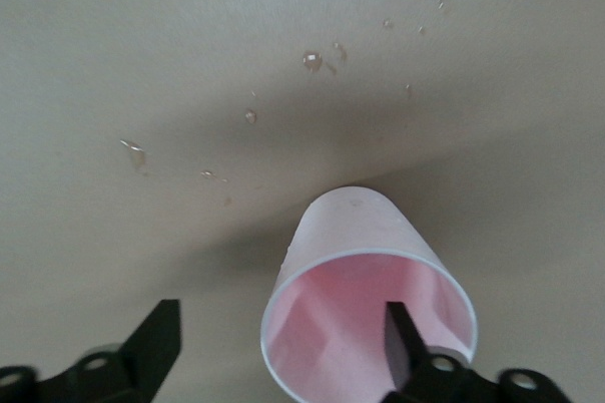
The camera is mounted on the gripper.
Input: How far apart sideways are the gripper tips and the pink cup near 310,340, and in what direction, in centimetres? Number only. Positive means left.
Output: -1.1
